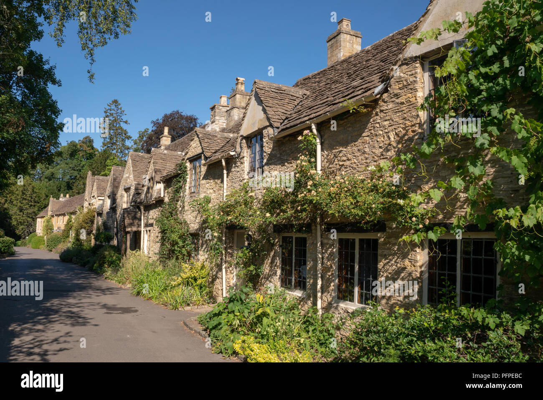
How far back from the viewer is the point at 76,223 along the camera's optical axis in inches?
1626

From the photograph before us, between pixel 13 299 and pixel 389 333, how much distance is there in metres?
15.0

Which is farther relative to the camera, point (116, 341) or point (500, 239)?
point (116, 341)

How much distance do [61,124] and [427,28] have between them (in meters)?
16.9

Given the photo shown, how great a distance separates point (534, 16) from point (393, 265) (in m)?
4.71

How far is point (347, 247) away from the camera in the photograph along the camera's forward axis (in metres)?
9.06

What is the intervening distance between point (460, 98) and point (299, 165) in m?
4.63

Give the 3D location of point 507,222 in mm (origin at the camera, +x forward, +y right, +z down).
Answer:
(5473, 3447, 335)

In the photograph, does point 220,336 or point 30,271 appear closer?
point 220,336

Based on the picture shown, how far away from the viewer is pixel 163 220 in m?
19.4

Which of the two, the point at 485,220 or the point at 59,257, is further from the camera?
the point at 59,257

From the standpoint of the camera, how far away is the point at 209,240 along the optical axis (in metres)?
15.9

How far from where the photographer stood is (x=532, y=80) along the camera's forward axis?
5398mm

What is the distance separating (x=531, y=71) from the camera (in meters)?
5.13

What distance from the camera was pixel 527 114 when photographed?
566cm

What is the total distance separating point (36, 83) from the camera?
17.8m

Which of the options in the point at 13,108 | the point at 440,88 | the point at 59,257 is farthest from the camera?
the point at 59,257

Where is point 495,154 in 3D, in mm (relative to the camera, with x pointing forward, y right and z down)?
(5773, 3443, -701)

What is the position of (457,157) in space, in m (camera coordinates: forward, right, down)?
(6.39, 3.18, -0.73)

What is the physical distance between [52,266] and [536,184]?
104 feet

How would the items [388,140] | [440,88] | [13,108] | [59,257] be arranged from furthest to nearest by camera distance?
[59,257] > [13,108] > [388,140] > [440,88]

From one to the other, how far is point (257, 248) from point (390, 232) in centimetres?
571
